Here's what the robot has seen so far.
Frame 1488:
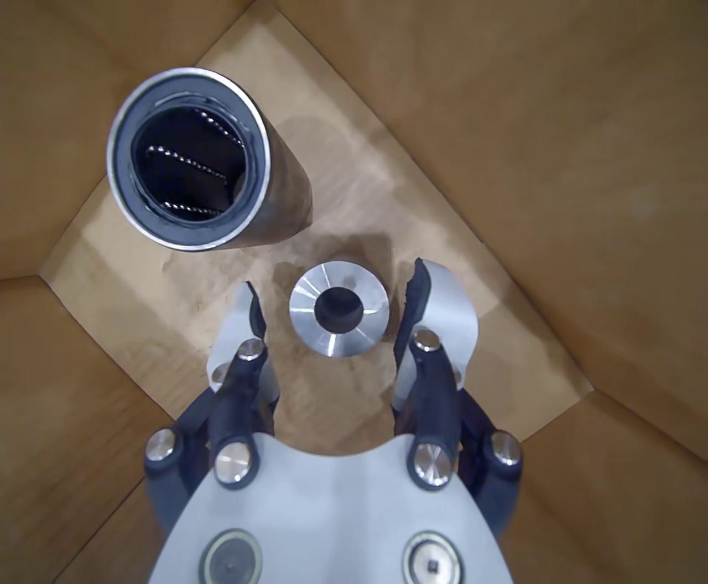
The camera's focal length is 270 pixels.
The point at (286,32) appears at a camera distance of 0.126m.
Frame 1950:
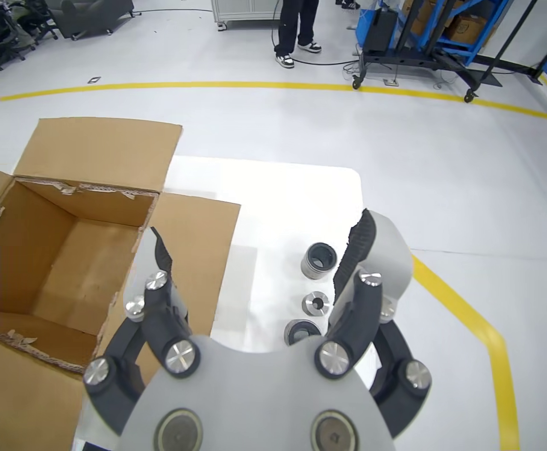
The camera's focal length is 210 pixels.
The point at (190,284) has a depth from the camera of 0.238m.
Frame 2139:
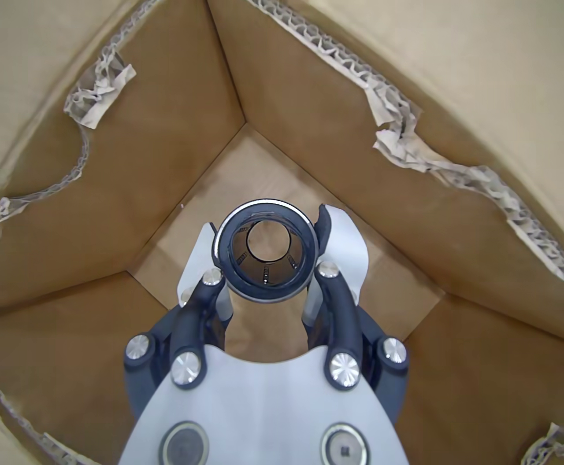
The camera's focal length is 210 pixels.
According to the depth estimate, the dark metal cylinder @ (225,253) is 0.098m from the camera.
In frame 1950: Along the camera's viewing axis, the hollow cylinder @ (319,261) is 0.358m out.
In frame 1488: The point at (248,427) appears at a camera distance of 0.065m.
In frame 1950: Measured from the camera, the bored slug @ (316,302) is 0.333m away.
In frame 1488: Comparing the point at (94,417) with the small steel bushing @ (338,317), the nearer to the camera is the small steel bushing @ (338,317).
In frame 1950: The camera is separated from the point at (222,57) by 2.062m.
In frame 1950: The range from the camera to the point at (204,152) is 1.419m.
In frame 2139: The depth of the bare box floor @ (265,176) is 0.228m.
